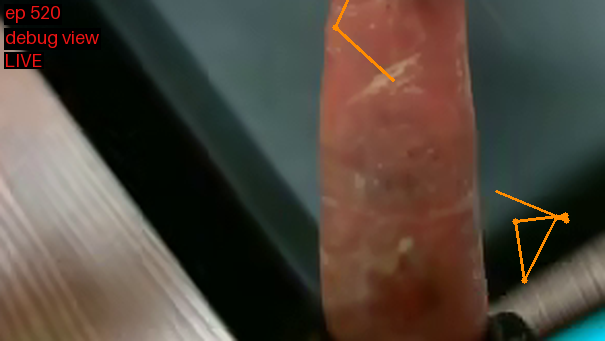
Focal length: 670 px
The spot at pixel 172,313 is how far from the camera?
27.4 centimetres
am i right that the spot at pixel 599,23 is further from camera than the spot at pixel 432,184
Yes
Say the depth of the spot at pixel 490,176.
22.5 centimetres
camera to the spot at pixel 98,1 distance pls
25.0 centimetres
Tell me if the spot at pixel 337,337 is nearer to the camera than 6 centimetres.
No
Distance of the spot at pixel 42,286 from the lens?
28.7 centimetres
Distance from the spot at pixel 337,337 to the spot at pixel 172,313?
19.9 centimetres
